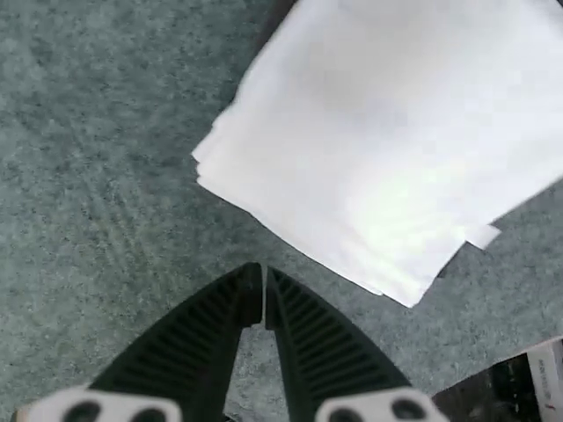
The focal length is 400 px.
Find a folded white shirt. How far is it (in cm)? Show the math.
Position in the image: (397, 132)
Edge pixels: (279, 27), (531, 196)
Size in pixels = sqrt((531 - 279)^2 + (196 - 27)^2) = 303 px
True size: about 14.4 cm
Depth = focal length * true size / size in pixels = 400 * 14.4 / 303 = 19.0 cm
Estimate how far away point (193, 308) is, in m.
0.11
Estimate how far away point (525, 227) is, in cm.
26.9
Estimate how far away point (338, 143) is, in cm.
19.0
